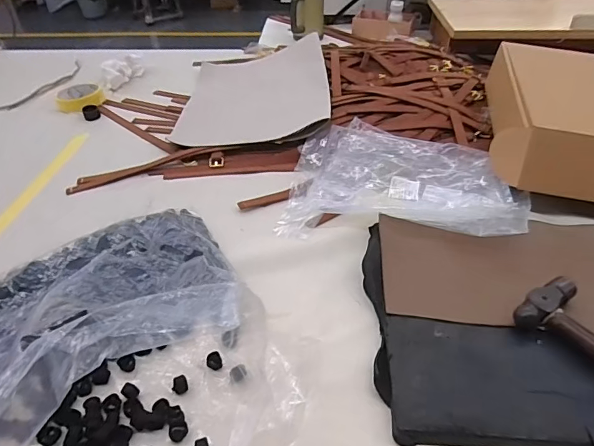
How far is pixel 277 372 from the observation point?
368mm

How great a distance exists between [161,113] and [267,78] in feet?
0.735

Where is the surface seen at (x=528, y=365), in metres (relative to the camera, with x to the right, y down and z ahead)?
(0.208, 0.128, 0.393)

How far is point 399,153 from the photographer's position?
66.2 cm

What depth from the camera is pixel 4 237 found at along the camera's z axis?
1.854 ft

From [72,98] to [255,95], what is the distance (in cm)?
35.7

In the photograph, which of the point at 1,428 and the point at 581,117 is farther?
the point at 581,117

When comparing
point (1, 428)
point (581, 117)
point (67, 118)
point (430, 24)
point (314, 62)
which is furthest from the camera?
point (430, 24)

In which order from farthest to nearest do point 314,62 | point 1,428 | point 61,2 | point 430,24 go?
point 61,2
point 430,24
point 314,62
point 1,428

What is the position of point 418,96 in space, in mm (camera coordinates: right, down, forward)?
(216, -224, 773)

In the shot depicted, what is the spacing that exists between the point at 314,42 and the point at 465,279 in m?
0.627

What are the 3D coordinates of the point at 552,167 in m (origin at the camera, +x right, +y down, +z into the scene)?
(0.339, -0.073, 0.580)

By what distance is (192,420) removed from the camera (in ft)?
1.251

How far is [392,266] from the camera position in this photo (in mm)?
552

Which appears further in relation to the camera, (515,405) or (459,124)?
(459,124)

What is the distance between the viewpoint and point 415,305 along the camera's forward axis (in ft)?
1.843

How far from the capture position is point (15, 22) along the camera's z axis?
1998mm

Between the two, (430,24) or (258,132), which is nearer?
(258,132)

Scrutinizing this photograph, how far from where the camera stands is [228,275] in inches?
15.72

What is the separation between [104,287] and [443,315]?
403 millimetres

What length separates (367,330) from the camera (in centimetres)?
44.8

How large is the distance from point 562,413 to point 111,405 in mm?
386

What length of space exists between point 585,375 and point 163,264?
0.399 meters
